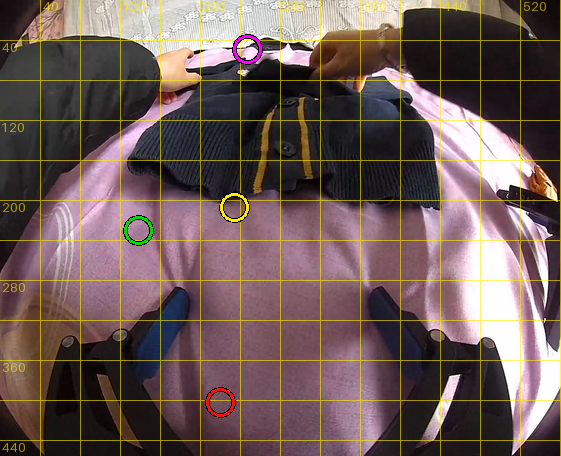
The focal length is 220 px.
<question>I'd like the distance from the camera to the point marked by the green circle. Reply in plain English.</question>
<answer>Looks like 115 mm.</answer>
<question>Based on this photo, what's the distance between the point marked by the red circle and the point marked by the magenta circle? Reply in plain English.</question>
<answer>Around 700 mm, point to point.</answer>
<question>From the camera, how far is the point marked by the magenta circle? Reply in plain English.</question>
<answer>Approximately 447 mm.</answer>
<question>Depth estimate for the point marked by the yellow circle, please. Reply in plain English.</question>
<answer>Around 130 mm.</answer>
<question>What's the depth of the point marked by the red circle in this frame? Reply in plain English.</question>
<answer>I'd say 72 mm.</answer>
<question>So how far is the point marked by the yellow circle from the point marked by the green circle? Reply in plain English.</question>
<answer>Best guess: 64 mm.</answer>
